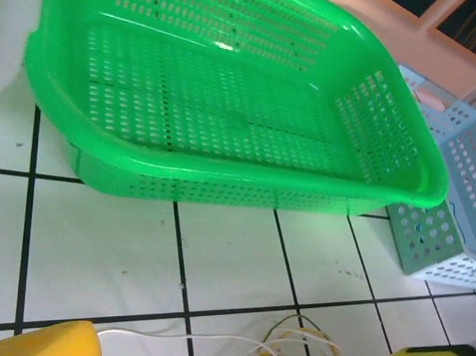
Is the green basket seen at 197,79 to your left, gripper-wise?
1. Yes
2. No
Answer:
1
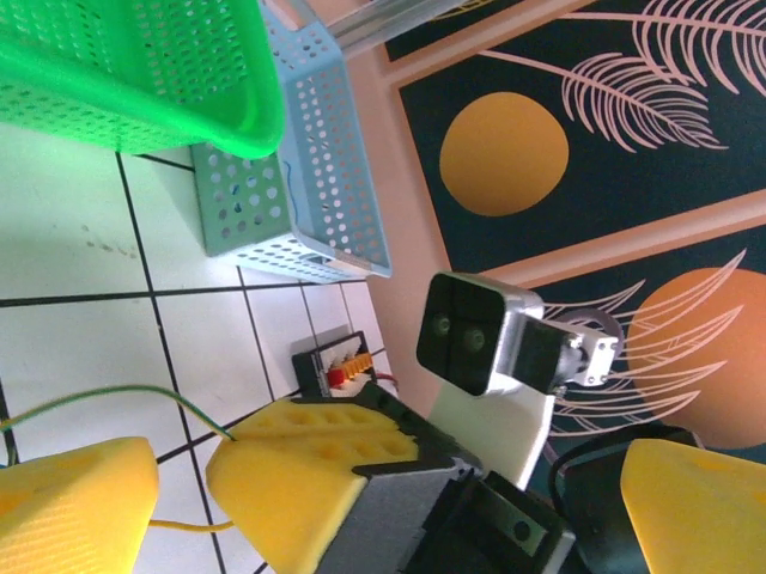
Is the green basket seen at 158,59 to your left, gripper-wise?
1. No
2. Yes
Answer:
2
